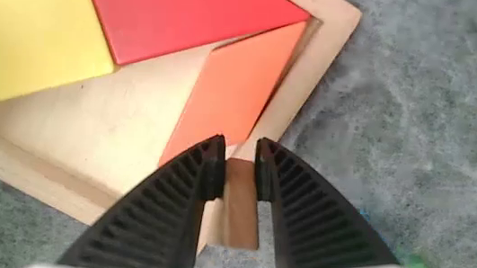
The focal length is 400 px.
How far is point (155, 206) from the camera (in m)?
0.093
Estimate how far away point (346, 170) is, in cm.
15.7
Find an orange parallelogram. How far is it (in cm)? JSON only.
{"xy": [239, 85], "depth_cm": 14.1}
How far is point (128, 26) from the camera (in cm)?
13.6
